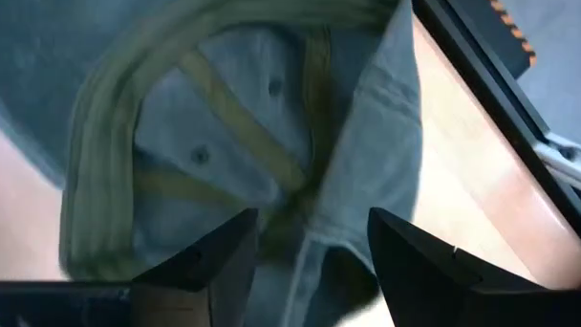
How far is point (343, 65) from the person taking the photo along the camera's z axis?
0.647ft

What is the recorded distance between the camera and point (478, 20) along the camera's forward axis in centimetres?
22.7

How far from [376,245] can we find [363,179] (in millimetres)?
88

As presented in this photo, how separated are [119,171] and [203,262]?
0.14m

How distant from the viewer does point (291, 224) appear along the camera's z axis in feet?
0.63

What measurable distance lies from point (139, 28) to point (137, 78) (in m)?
0.03

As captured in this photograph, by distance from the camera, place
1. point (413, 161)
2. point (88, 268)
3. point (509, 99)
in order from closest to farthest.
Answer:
1. point (88, 268)
2. point (413, 161)
3. point (509, 99)

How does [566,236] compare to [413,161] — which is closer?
[413,161]

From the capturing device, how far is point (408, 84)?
179mm

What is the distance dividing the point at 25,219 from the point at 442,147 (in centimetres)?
27.9

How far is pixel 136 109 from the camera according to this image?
182mm

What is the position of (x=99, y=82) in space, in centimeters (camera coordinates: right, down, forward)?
(-10.9, -4.6, 17.5)

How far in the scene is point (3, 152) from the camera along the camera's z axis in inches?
7.12

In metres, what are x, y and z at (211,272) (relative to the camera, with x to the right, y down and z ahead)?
(-0.015, 0.021, 0.060)

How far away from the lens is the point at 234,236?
0.252 ft

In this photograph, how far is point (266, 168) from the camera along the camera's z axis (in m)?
0.19

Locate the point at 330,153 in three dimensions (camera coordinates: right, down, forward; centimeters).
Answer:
(2.5, -0.6, 19.6)

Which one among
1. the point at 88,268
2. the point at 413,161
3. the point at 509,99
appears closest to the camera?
the point at 88,268

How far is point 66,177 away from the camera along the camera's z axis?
0.17 m

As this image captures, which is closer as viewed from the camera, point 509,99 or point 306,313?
point 306,313

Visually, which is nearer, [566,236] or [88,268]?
[88,268]

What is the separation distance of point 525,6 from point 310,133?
19.6cm

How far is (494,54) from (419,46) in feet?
0.19
